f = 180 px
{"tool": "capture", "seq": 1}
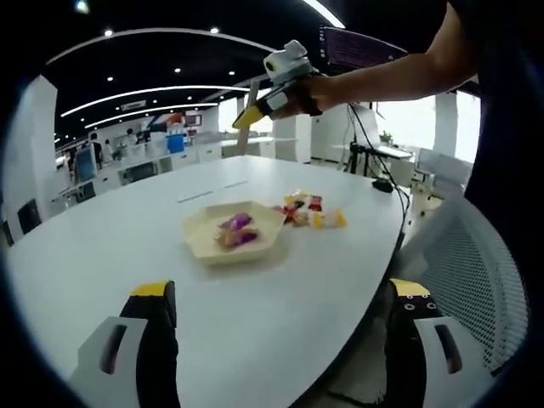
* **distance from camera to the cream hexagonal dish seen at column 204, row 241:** 0.34 metres
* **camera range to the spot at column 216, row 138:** 3.80 metres
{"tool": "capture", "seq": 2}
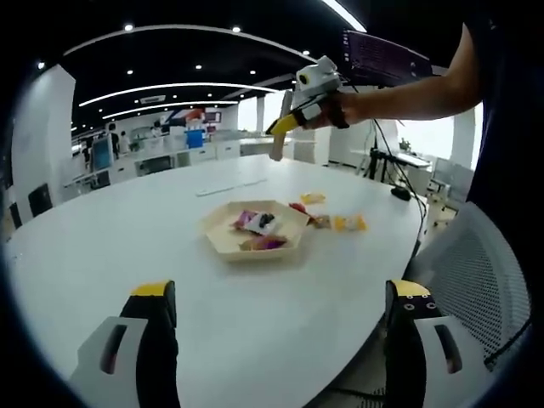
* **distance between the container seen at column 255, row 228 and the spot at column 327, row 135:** 4.69 metres
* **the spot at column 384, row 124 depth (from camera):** 0.86 metres
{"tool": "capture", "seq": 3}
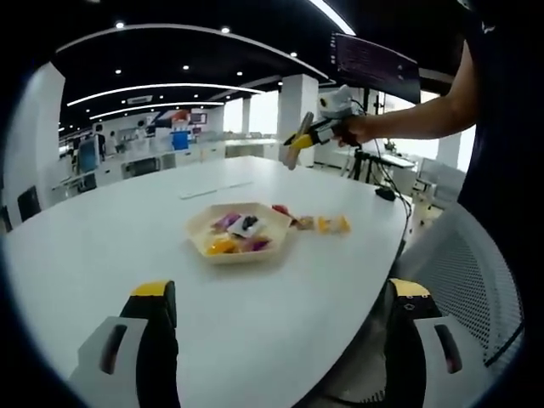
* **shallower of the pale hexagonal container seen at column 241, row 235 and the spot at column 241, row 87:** The pale hexagonal container seen at column 241, row 235
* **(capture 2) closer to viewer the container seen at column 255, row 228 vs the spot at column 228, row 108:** The container seen at column 255, row 228
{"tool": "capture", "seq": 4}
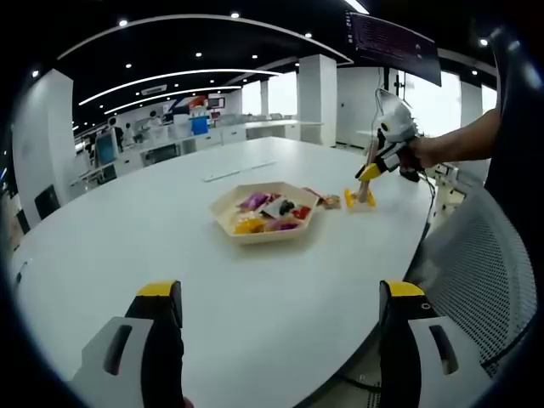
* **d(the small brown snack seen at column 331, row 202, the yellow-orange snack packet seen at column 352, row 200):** 0.05 metres
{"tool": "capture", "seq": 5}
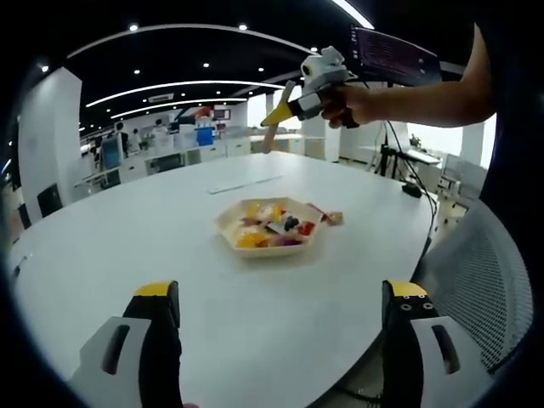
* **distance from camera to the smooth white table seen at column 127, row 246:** 0.30 metres
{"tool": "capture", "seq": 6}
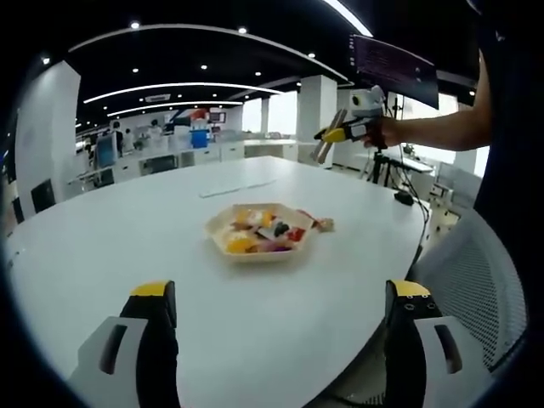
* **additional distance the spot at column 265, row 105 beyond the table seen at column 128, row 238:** 5.07 metres
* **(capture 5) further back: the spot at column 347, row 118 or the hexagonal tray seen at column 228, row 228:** The hexagonal tray seen at column 228, row 228
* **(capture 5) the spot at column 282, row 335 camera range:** 0.17 metres
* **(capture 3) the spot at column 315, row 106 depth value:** 4.10 metres
